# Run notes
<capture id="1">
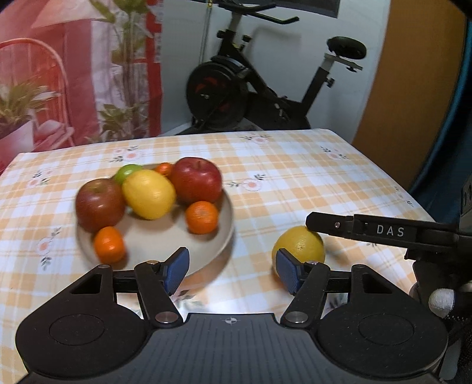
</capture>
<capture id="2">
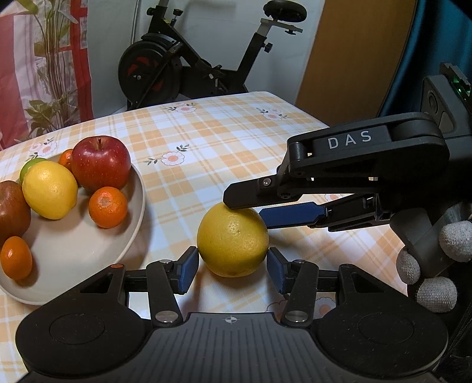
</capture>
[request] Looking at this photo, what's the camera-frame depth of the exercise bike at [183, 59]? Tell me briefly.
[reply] About 105.2 centimeters from the camera.
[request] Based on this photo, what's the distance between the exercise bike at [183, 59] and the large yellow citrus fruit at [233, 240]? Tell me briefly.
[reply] Close to 126.1 centimeters.
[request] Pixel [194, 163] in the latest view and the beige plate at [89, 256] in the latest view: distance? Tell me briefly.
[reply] They're about 17.0 centimeters apart.
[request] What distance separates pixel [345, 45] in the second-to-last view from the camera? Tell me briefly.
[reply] Close to 69.1 centimeters.
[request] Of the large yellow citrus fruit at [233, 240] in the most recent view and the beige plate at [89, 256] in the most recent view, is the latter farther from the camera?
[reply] Yes.
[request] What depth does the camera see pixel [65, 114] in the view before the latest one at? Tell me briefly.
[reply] Close to 49.9 centimeters.
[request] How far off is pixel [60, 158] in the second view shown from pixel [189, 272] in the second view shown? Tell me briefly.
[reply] It's about 20.4 centimeters.
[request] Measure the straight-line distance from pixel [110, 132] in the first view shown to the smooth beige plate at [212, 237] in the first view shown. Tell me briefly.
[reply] ~71.1 centimeters
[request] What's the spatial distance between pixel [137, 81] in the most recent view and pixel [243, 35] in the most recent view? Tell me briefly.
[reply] Around 68.6 centimeters, point to point.
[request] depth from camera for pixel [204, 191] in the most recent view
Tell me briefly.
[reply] 24.4 centimeters or so.
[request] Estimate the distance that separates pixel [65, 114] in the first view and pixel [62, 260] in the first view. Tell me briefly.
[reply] Straight line: 54.7 centimeters.
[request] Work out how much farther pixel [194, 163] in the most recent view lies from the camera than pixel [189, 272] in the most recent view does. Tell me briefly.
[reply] Something like 15.8 centimeters.
